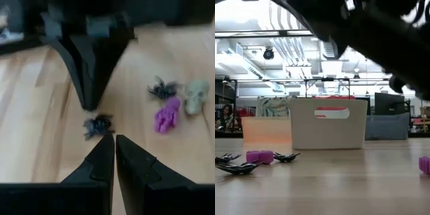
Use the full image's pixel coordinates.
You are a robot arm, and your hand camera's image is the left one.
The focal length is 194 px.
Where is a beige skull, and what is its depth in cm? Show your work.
Position in the image: (196, 95)
Opposite edges: (196, 80), (196, 114)
Apparent size = 114 - 80 = 34 px
True size: about 2.9 cm
Depth = focal length * true size / apparent size = 194 * 2.9 / 34 = 16.5 cm
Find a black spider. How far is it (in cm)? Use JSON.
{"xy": [97, 124], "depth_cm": 18.2}
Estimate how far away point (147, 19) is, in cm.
10.5
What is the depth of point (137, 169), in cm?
6.7
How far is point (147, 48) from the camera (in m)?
0.238
